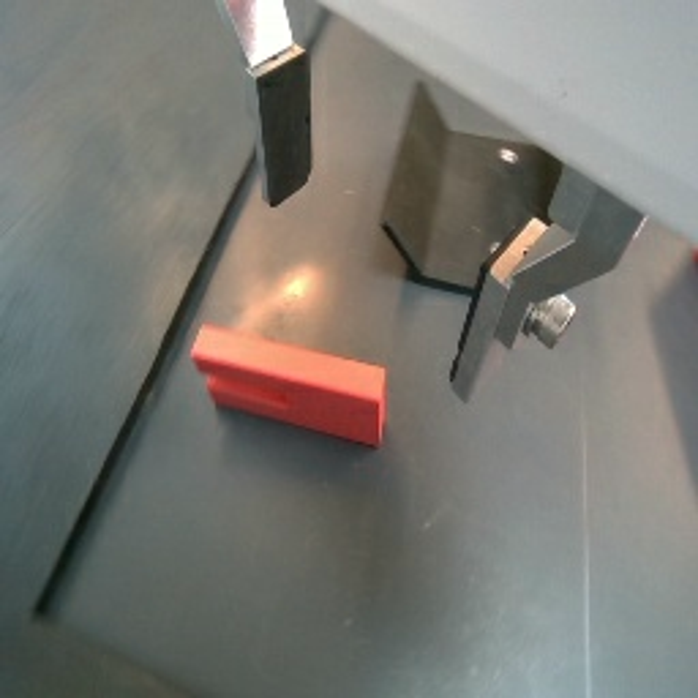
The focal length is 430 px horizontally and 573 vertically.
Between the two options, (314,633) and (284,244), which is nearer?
(314,633)

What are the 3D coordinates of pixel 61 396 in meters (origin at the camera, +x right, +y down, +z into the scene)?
(-0.148, 0.018, 0.224)

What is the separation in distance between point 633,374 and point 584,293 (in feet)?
0.160

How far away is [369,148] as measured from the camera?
0.347 meters

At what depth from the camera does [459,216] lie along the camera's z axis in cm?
29.8

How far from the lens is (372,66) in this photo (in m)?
0.397

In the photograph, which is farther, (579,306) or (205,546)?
(579,306)

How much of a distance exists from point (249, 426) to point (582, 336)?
204mm

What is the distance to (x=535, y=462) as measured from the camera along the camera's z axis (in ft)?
0.745

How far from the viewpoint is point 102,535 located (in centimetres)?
22.4

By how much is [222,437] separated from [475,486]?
5.55 inches

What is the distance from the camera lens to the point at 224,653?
197mm

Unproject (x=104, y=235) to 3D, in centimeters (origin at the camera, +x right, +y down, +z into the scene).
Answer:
(-14.1, -5.2, 25.3)

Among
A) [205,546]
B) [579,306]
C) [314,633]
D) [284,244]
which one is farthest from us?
[284,244]

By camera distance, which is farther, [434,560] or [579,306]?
[579,306]

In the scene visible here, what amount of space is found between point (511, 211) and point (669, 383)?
0.124 m

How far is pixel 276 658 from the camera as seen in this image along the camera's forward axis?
19.5 cm

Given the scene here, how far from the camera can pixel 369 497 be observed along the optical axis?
22.4 cm

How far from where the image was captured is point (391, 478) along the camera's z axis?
0.748 feet

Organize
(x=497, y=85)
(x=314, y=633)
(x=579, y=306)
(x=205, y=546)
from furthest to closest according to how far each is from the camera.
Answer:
1. (x=579, y=306)
2. (x=205, y=546)
3. (x=314, y=633)
4. (x=497, y=85)

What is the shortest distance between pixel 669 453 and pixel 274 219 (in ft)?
0.881

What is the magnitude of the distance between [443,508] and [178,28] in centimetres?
31.3

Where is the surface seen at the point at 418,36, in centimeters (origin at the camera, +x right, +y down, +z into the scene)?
(1.4, -4.3, 7.7)
